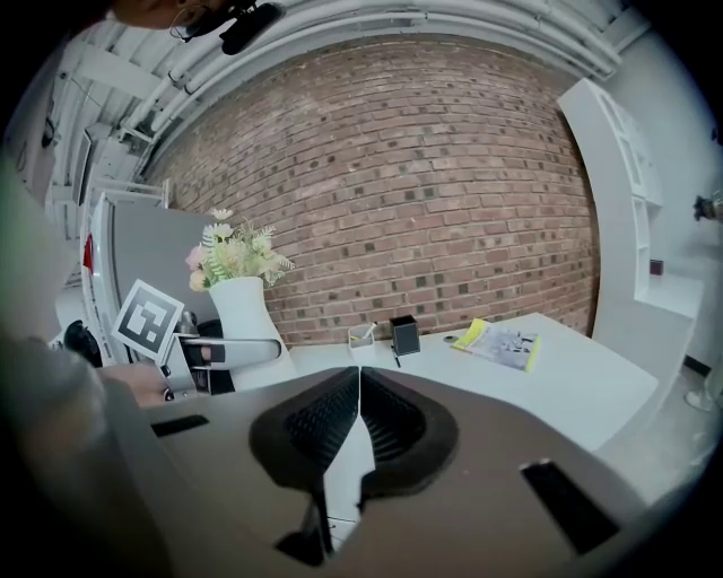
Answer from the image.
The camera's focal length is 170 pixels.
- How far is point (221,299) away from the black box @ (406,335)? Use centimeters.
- Somewhere around 53.0 centimeters.
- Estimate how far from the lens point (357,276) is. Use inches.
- About 27.7 inches.
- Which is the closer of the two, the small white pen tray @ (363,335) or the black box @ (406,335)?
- Should be the black box.
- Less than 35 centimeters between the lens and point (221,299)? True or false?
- True
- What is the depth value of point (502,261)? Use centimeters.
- 60.9 centimeters from the camera.
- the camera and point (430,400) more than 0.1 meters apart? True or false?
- False
